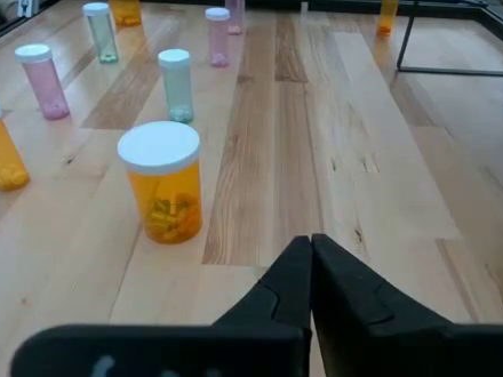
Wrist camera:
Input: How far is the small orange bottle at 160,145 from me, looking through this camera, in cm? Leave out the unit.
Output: 20.6
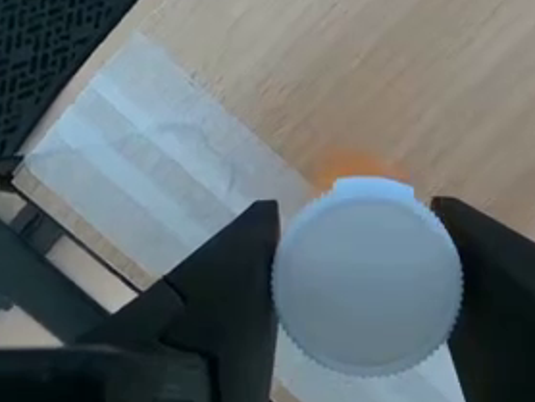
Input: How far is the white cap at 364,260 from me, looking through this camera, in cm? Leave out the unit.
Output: 8.2
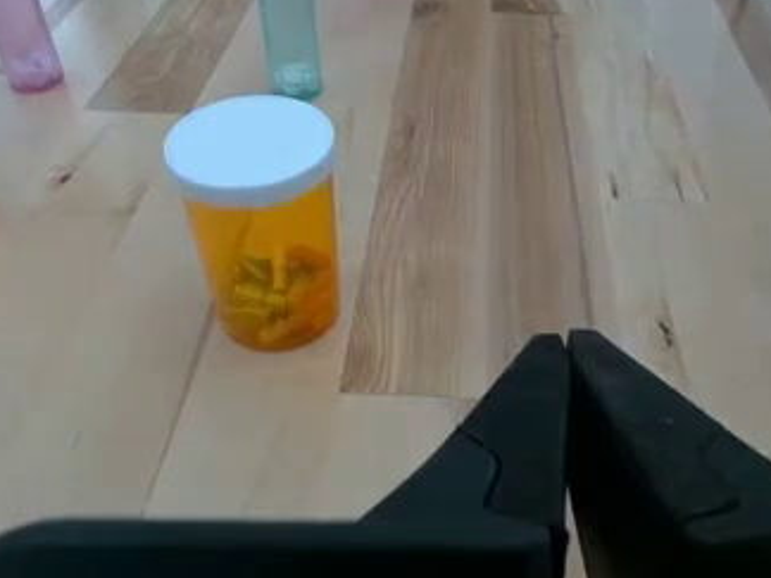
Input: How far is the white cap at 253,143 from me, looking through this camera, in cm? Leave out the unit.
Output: 20.7
